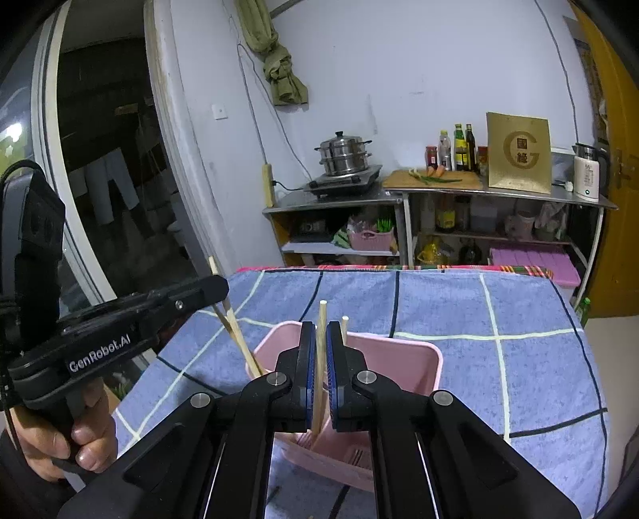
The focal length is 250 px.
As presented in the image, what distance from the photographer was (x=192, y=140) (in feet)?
2.96

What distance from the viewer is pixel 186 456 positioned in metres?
0.04

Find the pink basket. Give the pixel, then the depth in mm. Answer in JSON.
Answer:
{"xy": [423, 359], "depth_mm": 166}

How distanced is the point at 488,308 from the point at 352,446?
297 millimetres

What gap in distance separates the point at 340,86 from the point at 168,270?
276.2 centimetres

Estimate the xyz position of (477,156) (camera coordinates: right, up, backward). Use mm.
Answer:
(844, 590, -1005)

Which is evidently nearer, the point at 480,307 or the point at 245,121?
the point at 480,307

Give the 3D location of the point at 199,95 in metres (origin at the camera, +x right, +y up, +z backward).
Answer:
(-0.555, 0.809, -0.839)

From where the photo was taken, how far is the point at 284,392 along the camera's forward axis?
0.243 feet

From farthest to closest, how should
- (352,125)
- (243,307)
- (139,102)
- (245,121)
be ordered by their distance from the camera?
1. (139,102)
2. (352,125)
3. (245,121)
4. (243,307)

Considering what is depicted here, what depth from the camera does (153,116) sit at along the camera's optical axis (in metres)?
1.85

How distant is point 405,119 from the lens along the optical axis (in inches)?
44.77

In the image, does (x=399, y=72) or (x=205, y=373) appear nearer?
(x=205, y=373)

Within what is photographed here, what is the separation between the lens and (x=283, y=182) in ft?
4.60

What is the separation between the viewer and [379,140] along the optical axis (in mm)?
1278

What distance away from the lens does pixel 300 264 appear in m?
1.59

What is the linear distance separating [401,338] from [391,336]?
1.6 centimetres

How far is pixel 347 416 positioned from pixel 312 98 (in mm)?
1662
